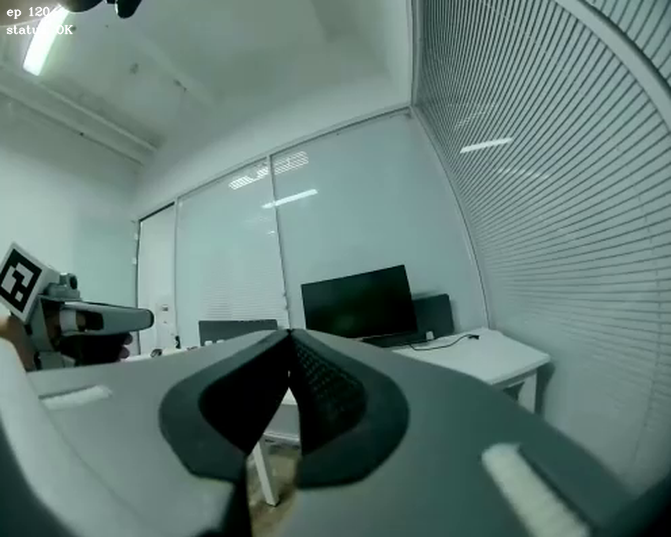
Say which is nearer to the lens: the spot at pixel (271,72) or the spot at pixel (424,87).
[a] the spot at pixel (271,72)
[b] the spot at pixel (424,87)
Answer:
b
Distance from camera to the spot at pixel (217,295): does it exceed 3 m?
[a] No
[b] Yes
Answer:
a
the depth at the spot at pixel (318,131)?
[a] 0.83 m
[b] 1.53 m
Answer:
b
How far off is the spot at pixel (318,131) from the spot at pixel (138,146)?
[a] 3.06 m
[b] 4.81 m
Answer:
a
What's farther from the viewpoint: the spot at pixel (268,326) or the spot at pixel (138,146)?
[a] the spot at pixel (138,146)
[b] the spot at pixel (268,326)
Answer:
a
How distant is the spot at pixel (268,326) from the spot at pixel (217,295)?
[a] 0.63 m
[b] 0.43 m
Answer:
a
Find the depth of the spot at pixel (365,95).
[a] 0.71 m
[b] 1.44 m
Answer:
b
